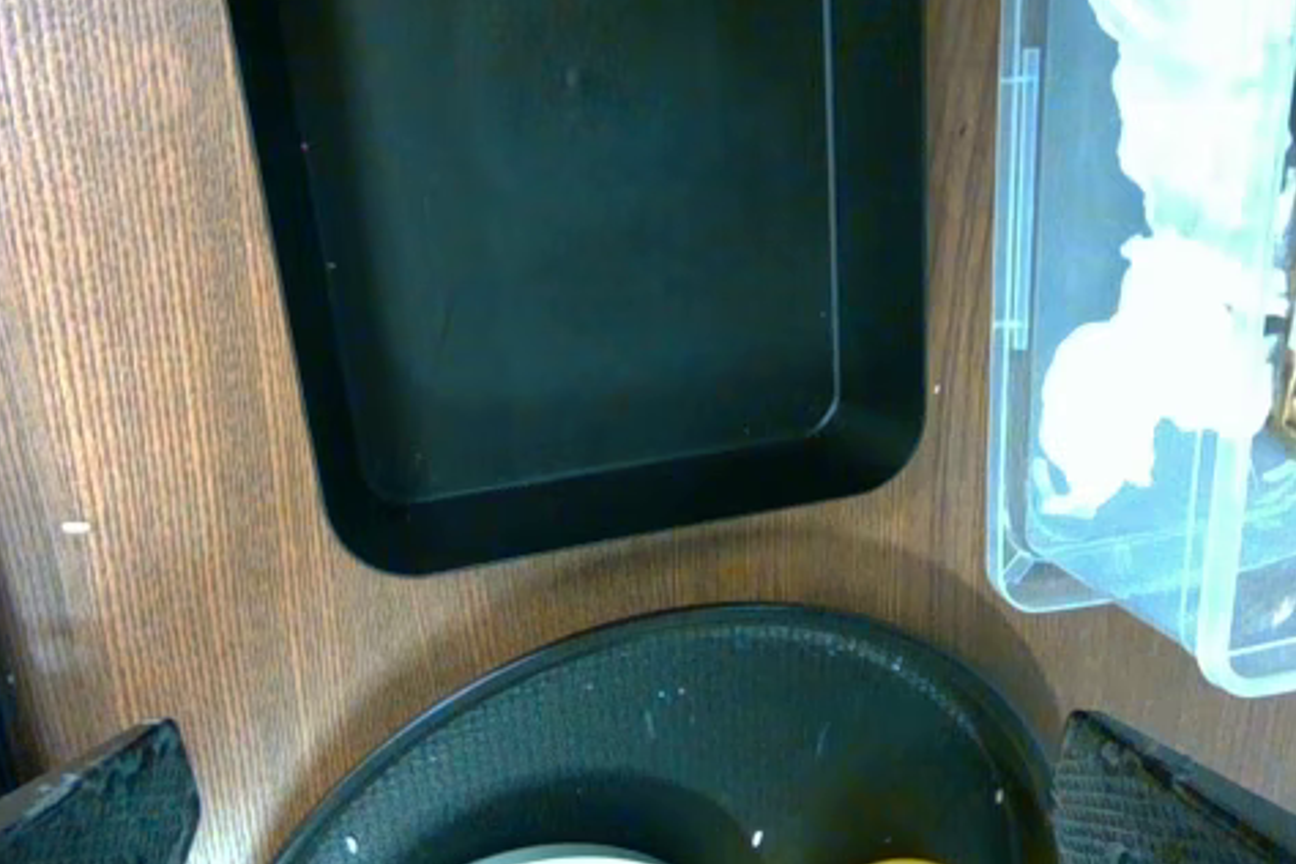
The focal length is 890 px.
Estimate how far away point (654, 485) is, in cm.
30.4
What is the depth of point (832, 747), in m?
0.361
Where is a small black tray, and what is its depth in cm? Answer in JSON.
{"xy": [589, 146], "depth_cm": 27.9}
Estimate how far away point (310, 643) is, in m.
0.296
